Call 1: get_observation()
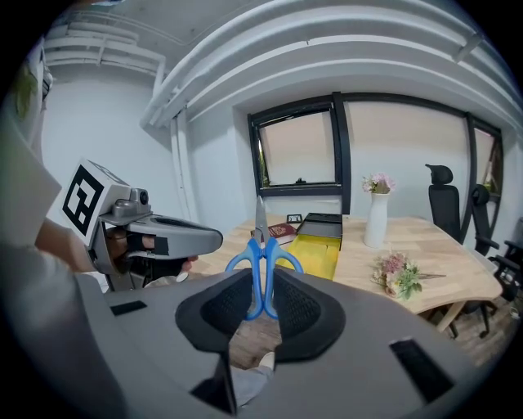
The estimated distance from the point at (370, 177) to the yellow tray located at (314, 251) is 37.7 cm.
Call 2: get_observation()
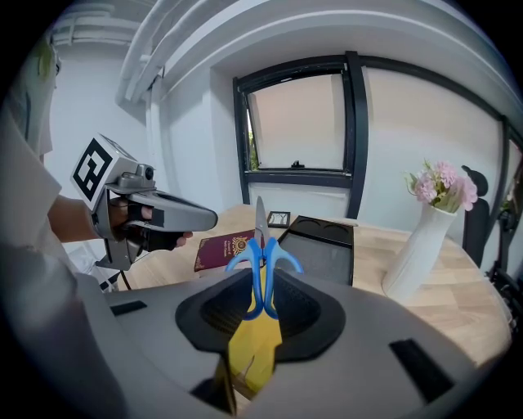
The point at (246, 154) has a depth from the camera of 102.7 cm.
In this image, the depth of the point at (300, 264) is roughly 27.2 cm.
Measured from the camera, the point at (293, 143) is 95.4 cm away.
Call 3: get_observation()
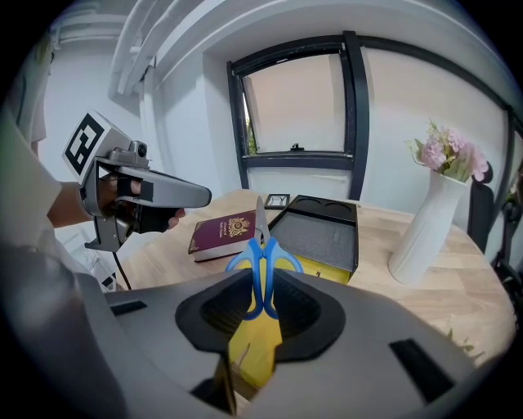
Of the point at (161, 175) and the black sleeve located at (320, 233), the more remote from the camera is the black sleeve located at (320, 233).
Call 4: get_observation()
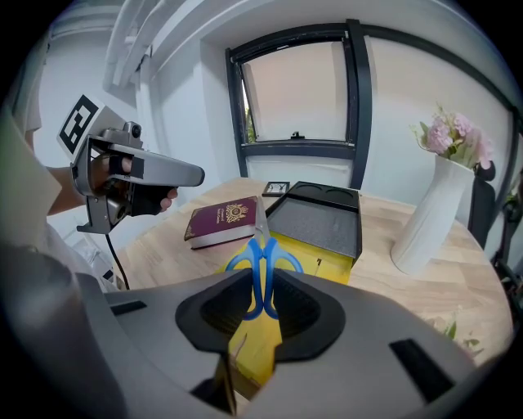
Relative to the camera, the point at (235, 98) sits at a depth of 77.4 cm.
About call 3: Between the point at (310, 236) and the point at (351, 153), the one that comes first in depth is the point at (310, 236).
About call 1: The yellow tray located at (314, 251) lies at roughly 48.5 cm from the camera.
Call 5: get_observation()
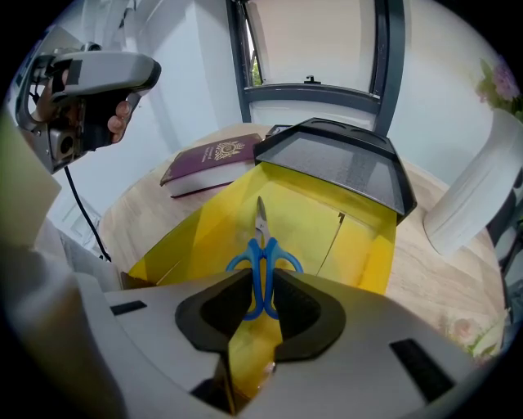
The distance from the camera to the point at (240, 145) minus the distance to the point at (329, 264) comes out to 13.0 cm.
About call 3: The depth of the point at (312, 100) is 70.1 cm.
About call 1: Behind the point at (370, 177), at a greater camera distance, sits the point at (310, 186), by 78.5 cm.
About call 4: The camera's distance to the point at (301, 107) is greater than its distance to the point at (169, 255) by 47.8 cm.
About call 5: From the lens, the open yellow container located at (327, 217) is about 15.8 cm away.
